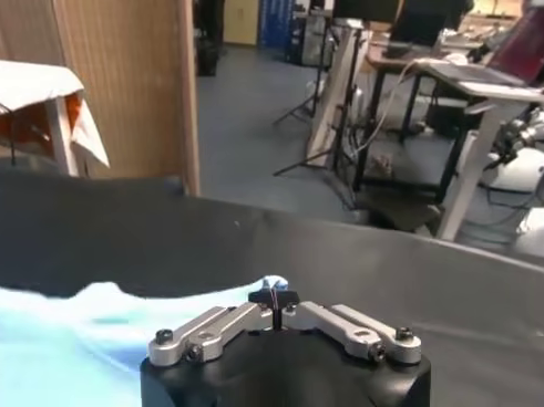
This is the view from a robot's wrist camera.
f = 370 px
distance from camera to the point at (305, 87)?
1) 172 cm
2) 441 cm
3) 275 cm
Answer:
2
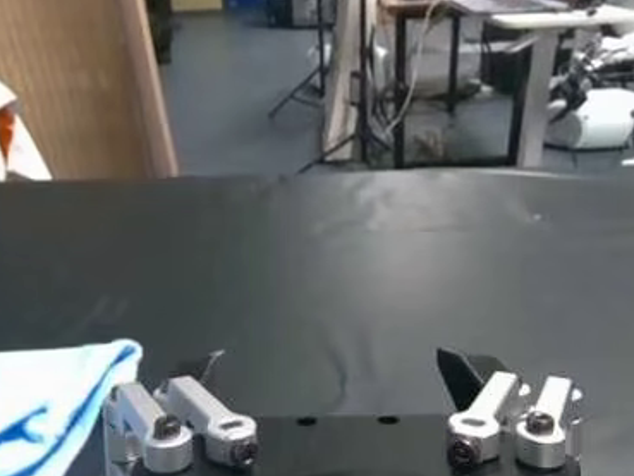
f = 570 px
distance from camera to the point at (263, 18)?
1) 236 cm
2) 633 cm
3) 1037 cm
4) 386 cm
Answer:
2
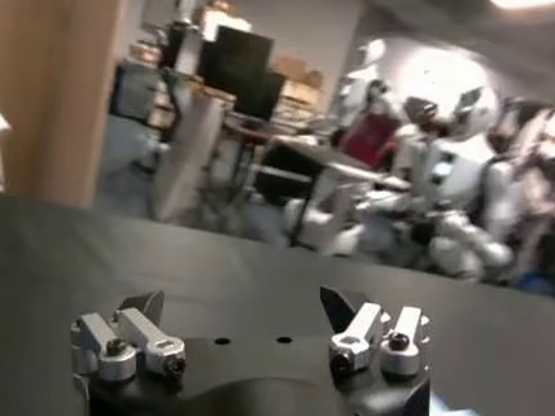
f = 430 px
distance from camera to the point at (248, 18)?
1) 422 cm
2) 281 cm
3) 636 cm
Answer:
3
